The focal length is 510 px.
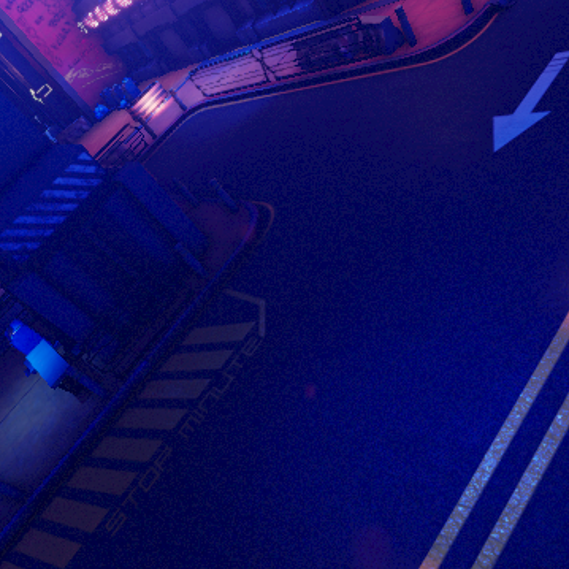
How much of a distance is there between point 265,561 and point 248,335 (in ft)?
14.8

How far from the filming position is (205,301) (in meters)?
11.9

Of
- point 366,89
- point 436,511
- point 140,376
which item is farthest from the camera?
point 366,89

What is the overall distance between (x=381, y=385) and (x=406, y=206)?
162 inches

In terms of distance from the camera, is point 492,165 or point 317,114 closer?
point 492,165

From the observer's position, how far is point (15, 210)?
11.0 meters

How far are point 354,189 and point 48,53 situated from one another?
2898 centimetres

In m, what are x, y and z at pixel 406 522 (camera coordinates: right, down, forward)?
(1.48, 2.88, 5.90)

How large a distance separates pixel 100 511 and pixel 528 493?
7.31m

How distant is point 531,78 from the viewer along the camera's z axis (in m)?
10.7

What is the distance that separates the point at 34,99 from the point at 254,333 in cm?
3379

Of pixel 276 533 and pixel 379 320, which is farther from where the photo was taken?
pixel 379 320

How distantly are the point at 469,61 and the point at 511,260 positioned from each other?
22.9ft

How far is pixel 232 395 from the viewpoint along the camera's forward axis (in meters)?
9.18

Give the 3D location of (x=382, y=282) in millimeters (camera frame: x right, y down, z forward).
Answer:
(1744, 5, 8999)

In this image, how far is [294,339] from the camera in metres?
9.27

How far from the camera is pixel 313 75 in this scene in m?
17.4

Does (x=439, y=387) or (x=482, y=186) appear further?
(x=482, y=186)

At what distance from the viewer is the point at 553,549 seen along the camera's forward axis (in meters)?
4.93

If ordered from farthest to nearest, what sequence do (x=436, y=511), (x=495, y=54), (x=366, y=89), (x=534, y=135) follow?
(x=366, y=89) > (x=495, y=54) > (x=534, y=135) > (x=436, y=511)

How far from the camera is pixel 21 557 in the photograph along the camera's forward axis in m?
9.39

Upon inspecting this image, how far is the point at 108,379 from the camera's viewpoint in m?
11.6

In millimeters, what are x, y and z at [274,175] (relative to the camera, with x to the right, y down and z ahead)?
(-255, -2984, 14410)
